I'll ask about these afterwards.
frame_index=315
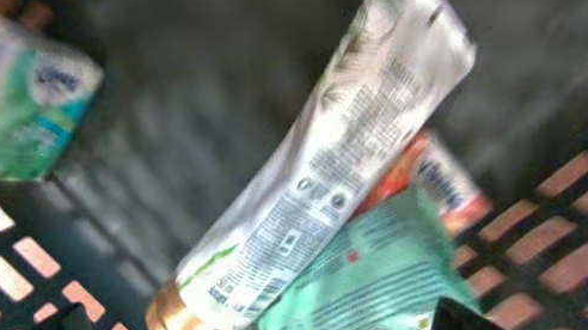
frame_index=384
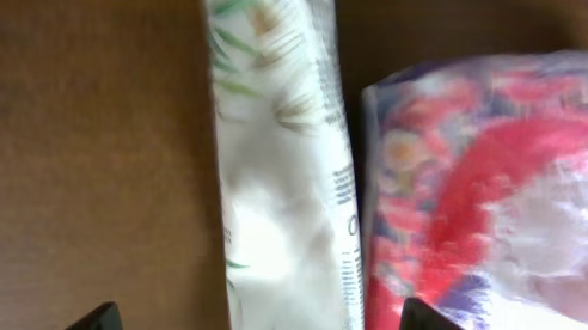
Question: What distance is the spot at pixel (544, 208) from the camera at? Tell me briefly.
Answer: 12.7 centimetres from the camera.

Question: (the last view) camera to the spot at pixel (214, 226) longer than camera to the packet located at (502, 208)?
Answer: yep

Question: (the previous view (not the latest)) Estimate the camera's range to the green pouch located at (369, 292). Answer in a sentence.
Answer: The green pouch located at (369, 292) sits about 17.4 centimetres away.

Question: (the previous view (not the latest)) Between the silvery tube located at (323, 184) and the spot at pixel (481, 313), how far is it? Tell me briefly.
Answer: Around 8.5 centimetres.

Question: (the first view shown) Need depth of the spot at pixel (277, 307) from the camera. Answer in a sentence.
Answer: It's 19.9 centimetres away.

